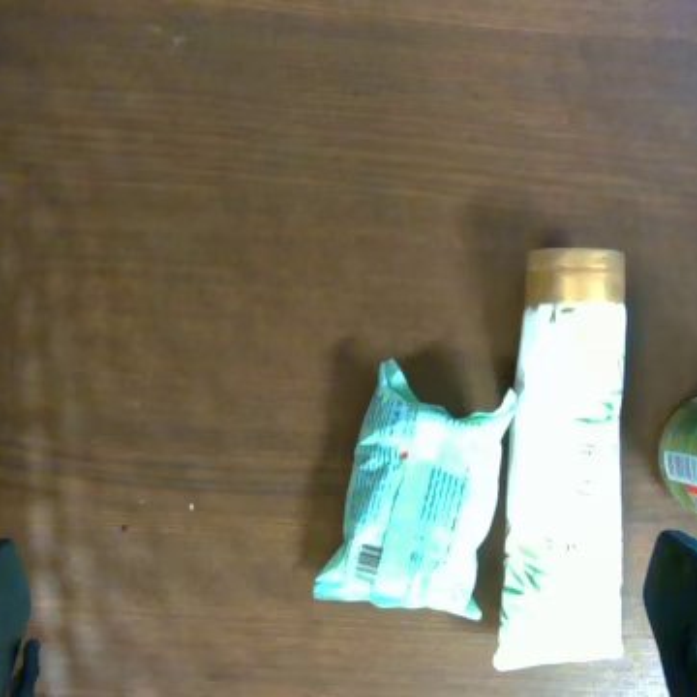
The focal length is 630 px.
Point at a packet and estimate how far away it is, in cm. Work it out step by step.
Position in the image: (423, 490)
Edges: (396, 606), (429, 405)
Span in the image = √((429 − 396)² + (606 − 405)²) = 204 px
Real span ≈ 10.1 cm
Distance from the camera = focal length × real span ÷ span in the image = 630 × 10.1 ÷ 204 = 31.2 cm
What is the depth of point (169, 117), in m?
0.348
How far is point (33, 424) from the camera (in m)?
0.333
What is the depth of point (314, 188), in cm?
34.9
